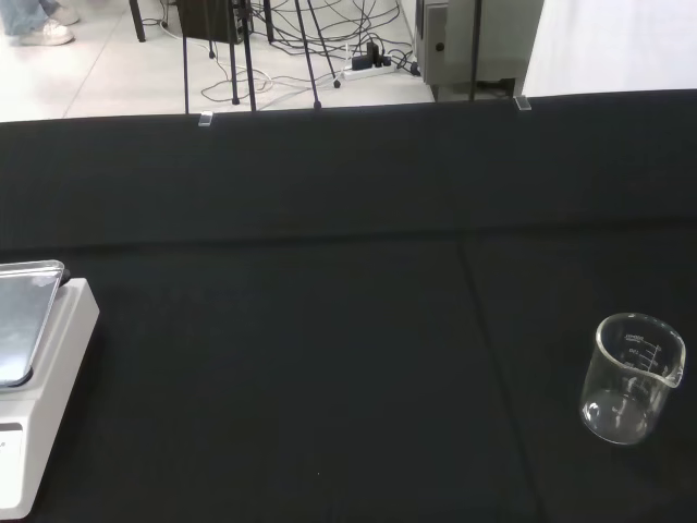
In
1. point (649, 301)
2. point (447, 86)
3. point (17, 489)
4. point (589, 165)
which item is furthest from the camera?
point (447, 86)

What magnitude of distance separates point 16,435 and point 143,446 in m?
0.099

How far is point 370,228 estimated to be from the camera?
2.663 ft

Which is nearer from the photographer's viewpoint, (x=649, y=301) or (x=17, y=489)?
(x=17, y=489)

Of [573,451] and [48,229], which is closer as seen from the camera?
[573,451]

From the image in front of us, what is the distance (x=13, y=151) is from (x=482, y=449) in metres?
0.758

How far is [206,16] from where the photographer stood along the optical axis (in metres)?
2.234

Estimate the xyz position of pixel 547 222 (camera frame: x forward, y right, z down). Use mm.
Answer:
(821, 240, -49)

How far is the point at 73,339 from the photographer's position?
627 millimetres

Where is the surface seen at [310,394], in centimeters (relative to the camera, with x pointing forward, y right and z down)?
(62.1, -3.8, 12.4)

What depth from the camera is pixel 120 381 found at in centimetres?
63.2

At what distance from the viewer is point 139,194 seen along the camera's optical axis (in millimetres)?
863

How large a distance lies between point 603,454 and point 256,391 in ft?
1.023

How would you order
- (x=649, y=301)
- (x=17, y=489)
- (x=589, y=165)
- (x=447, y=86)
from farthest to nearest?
(x=447, y=86), (x=589, y=165), (x=649, y=301), (x=17, y=489)

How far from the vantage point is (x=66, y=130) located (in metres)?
0.985

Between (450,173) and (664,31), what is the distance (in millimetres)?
615

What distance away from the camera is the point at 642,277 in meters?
0.747

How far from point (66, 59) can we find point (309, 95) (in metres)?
1.191

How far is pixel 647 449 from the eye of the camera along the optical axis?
0.579 meters

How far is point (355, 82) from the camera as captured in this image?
10.097 ft

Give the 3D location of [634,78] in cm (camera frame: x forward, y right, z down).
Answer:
(127.5, 53.7, -34.9)

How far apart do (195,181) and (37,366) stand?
0.370 meters

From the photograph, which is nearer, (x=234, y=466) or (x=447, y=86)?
(x=234, y=466)
